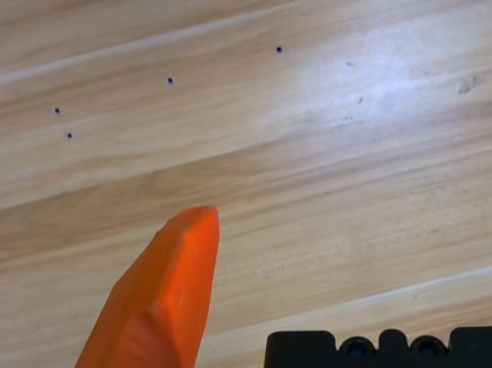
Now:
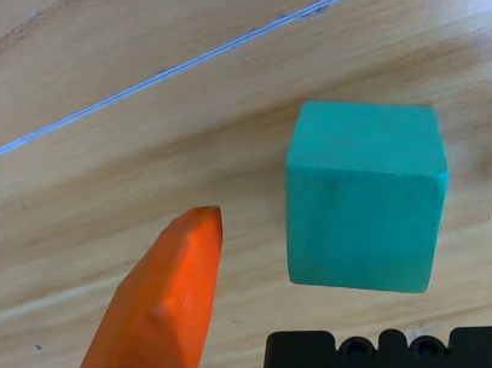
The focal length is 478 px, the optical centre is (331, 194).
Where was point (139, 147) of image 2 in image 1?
out of view
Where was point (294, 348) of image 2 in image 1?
on the gripper
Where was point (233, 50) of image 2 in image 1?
out of view
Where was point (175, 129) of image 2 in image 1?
out of view
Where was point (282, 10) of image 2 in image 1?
out of view
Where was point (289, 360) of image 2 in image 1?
on the gripper
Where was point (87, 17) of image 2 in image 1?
out of view
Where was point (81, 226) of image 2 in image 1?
out of view
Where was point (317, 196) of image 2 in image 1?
out of view
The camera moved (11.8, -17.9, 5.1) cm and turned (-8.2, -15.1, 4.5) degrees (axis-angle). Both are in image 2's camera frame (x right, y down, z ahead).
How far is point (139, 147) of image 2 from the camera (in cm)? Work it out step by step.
Match in image 1: out of view, so can't triangulate
Estimated depth ≈ 16.3 cm
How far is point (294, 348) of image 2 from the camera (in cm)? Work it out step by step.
Match in image 1: it moves with the camera, so can't triangulate
Estimated depth ≈ 7.7 cm
